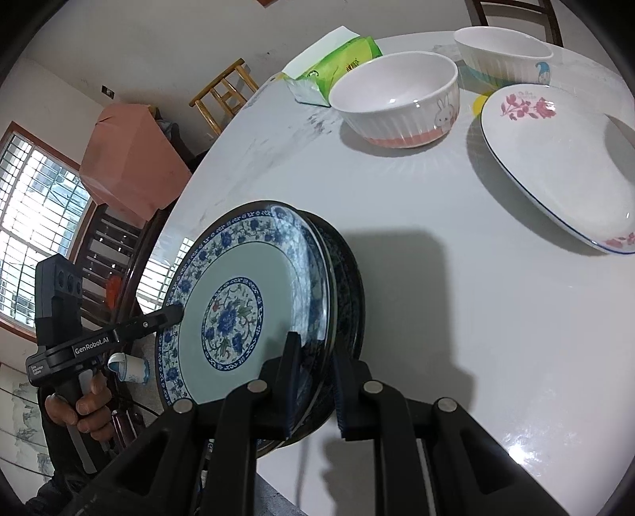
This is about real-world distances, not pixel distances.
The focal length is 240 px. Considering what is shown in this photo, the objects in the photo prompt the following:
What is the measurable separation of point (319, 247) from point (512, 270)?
120 mm

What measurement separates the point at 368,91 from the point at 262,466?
356 mm

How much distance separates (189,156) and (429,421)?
9.650 ft

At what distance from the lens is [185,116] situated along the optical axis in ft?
5.224

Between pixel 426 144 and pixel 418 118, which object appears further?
pixel 426 144

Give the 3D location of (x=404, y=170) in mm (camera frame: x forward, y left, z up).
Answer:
(180, -76, 88)

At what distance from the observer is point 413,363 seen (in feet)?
0.421

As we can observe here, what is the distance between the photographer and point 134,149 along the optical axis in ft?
4.666

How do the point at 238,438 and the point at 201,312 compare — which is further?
the point at 201,312

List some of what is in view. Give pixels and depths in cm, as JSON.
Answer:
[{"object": "rabbit-printed bowl", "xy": [397, 99], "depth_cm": 19.3}, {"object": "white tabletop", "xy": [436, 278], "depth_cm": 13.9}]

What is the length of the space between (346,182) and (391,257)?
0.297 feet

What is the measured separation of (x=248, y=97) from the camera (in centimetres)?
114.1

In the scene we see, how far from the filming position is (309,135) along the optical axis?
10.83 inches

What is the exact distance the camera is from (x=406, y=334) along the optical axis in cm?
13.8

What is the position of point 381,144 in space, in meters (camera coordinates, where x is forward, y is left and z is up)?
(0.175, -0.056, 0.109)

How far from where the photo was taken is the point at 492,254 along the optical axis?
123mm

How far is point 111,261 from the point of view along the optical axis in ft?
7.050

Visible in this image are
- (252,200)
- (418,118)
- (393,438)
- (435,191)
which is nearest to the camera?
(393,438)
